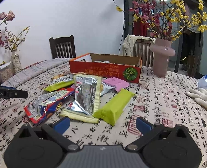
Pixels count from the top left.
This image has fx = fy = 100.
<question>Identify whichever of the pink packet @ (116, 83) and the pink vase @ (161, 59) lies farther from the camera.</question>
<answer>The pink vase</answer>
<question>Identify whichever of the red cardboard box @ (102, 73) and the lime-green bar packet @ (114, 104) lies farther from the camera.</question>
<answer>The red cardboard box</answer>
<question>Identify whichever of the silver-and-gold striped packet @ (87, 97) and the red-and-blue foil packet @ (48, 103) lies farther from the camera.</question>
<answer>The silver-and-gold striped packet</answer>
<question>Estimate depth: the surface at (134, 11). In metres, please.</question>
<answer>About 0.427 m</answer>
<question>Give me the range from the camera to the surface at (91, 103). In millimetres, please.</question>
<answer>About 254 mm</answer>
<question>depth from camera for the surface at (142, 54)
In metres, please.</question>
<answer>About 1.235 m</answer>
